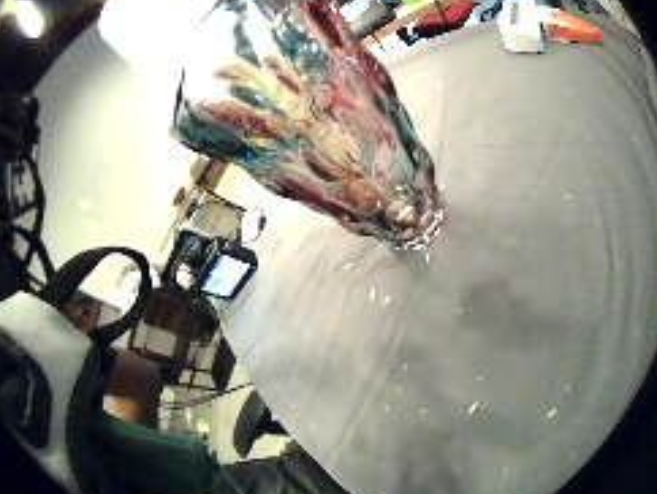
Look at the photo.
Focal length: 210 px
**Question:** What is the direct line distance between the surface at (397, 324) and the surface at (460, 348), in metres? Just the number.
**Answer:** 0.061

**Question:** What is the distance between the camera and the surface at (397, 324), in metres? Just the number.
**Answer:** 0.190

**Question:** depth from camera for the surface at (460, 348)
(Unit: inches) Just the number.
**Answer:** 5.7

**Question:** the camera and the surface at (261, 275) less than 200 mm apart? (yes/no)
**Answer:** No.

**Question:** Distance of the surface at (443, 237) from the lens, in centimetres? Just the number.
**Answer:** 19.1

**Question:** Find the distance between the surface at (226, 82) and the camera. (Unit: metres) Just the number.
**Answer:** 0.058

